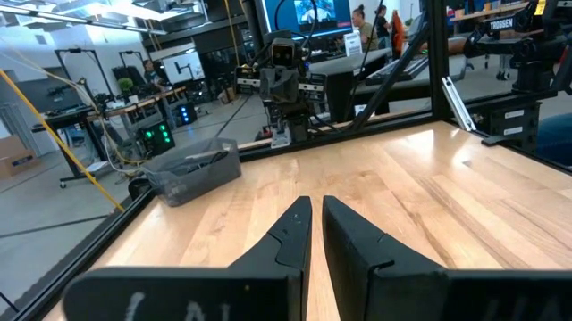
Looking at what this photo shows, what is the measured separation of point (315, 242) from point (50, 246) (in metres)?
2.979

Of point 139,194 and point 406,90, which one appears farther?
point 406,90

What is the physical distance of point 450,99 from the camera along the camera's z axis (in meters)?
0.686

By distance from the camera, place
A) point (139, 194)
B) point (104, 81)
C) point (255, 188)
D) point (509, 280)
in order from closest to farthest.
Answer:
point (509, 280)
point (255, 188)
point (139, 194)
point (104, 81)

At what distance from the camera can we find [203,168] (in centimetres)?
61.8

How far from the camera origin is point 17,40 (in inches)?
165.77

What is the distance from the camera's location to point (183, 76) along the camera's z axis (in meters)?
5.287

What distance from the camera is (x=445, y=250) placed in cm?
32.3

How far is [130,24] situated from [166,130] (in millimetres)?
2031

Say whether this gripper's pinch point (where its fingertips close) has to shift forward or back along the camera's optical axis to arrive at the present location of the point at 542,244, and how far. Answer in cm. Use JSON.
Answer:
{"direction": "forward", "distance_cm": 19.0}

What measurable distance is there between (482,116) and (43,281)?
269.5 centimetres

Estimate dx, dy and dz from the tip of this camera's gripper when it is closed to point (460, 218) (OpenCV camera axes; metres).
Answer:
(0.210, 0.052, 0.258)

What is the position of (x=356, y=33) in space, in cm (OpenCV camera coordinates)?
(36.7, -70.4, 155.5)

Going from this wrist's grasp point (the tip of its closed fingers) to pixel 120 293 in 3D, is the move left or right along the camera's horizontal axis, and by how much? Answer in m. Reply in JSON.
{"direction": "left", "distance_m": 0.031}

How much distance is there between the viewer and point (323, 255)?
36.2 cm

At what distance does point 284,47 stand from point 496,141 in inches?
17.43

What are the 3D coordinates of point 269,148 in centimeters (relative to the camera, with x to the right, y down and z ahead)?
(-5.0, -4.0, 76.9)

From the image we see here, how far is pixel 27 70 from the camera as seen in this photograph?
4243 mm

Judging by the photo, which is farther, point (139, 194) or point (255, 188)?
point (139, 194)

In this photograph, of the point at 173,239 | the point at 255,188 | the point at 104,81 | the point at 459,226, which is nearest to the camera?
the point at 459,226

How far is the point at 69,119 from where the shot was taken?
3757mm

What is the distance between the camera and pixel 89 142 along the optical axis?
13.987ft

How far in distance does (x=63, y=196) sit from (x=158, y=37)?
3.115 meters

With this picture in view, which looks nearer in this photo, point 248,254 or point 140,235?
point 248,254

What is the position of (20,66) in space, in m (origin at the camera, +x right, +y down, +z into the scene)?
(-3.913, -1.421, 4.186)

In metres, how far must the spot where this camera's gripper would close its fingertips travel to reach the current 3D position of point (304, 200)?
0.011

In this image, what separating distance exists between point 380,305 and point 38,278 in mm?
2760
